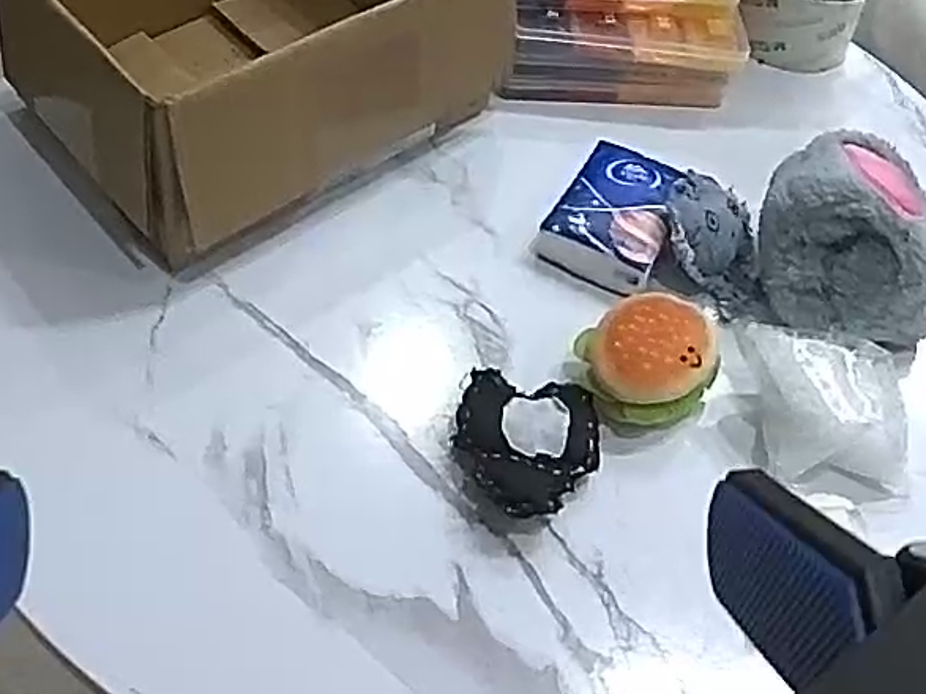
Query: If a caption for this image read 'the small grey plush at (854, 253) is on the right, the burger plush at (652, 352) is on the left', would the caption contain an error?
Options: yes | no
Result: no
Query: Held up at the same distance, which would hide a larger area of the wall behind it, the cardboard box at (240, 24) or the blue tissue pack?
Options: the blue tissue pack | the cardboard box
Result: the cardboard box
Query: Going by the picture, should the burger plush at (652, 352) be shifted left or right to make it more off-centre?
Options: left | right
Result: right
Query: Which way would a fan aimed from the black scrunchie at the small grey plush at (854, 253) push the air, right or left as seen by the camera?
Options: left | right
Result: right
